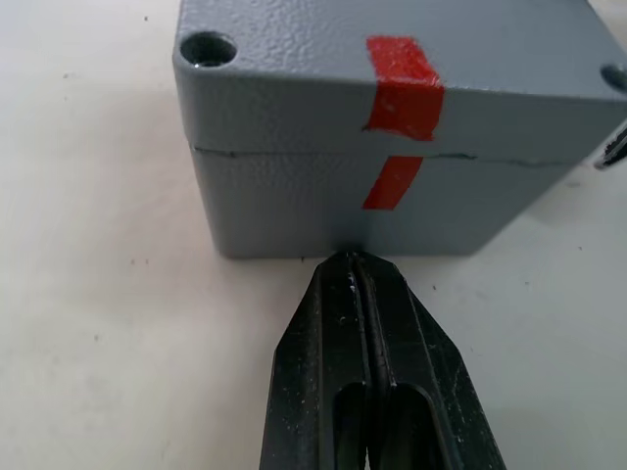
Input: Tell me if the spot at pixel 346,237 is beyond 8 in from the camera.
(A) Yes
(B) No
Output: (B)
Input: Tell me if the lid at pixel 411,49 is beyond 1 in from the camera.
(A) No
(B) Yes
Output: (B)
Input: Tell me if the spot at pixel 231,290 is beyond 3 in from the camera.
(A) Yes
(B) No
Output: (A)
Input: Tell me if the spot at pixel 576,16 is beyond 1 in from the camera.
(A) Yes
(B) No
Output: (A)
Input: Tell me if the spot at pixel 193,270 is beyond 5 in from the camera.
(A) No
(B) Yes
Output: (A)
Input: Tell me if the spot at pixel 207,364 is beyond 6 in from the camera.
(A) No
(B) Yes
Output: (A)
